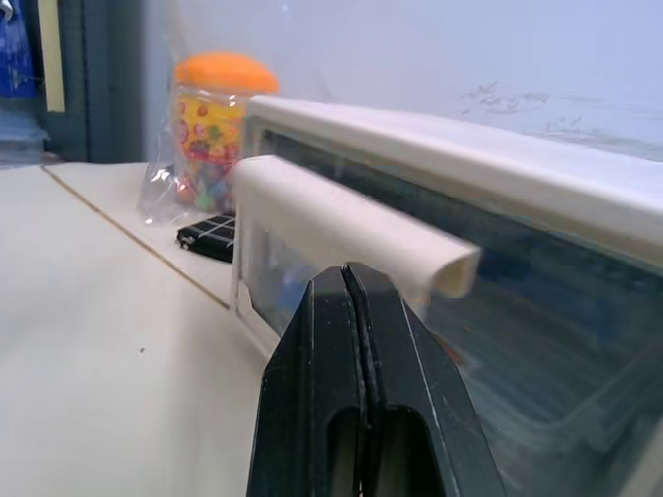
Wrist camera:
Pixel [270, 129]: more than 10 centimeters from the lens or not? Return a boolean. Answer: true
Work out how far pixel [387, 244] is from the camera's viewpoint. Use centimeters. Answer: 13.0 centimeters
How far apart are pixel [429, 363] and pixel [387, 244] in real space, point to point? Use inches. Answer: 2.7 inches
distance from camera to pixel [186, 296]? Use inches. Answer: 15.7 inches
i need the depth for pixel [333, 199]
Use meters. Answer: 0.168 meters
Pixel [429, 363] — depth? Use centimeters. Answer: 6.4 centimeters
